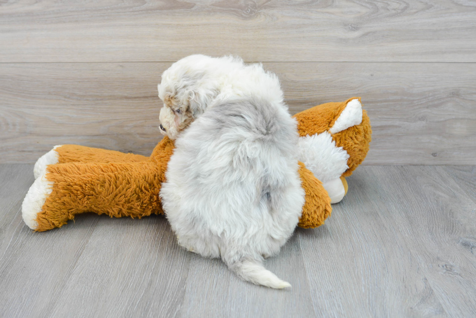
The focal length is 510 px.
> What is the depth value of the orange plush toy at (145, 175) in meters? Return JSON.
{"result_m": 0.806}
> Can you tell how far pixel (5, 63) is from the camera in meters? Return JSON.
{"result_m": 0.962}
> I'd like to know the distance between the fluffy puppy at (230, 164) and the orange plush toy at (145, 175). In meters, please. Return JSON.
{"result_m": 0.173}
